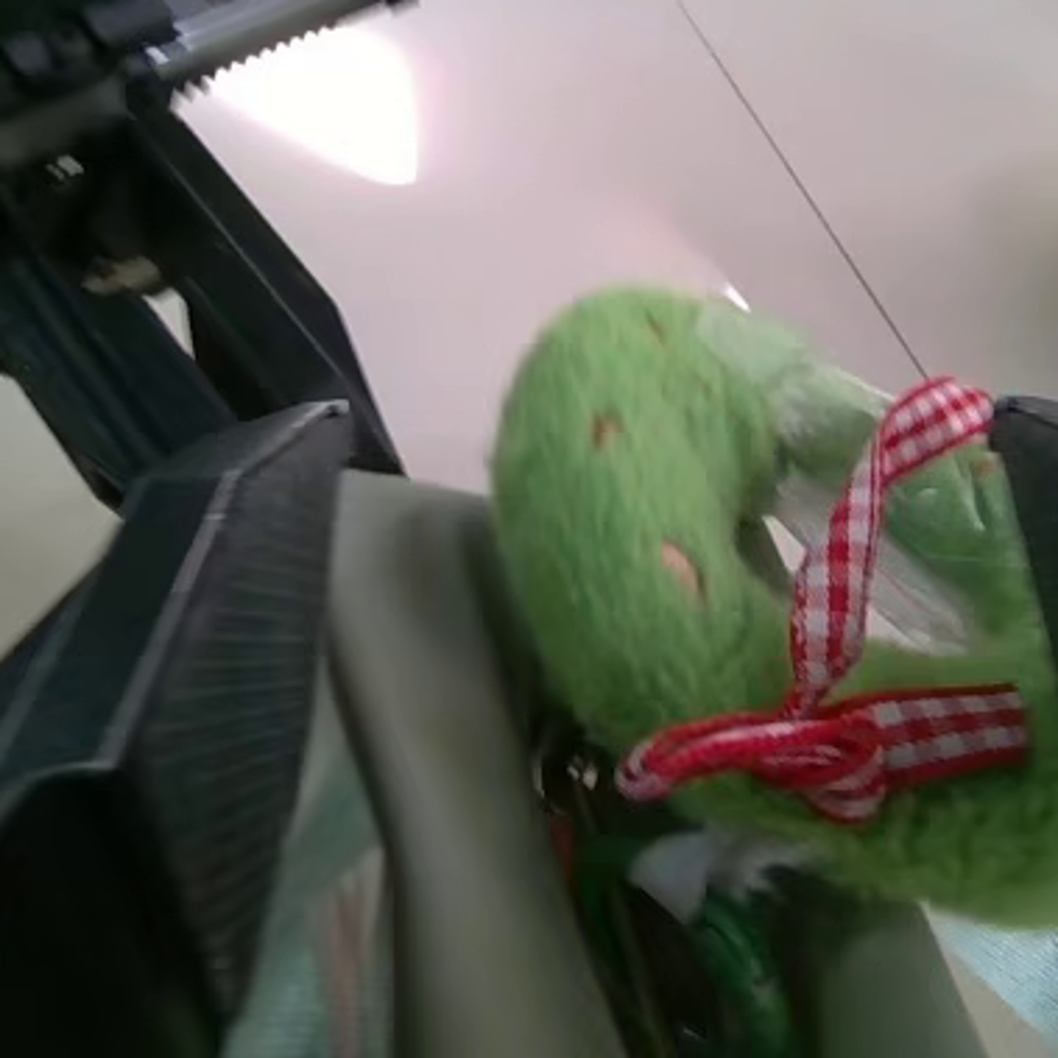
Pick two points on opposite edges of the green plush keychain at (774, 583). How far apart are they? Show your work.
Real span ≈ 6.0 cm
Endpoints: (680, 296), (876, 895)
Span in pixels = sqrt((876 - 680)^2 + (895 - 296)^2) = 630 px
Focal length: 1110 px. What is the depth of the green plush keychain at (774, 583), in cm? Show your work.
Depth = focal length * real span / span in pixels = 1110 * 6.0 / 630 = 10.6 cm
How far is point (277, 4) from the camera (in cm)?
14.7
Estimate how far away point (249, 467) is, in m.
0.08
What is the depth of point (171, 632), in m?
0.06
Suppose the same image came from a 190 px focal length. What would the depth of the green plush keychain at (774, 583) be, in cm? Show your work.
Depth = focal length * real span / span in pixels = 190 * 6.0 / 630 = 1.8 cm
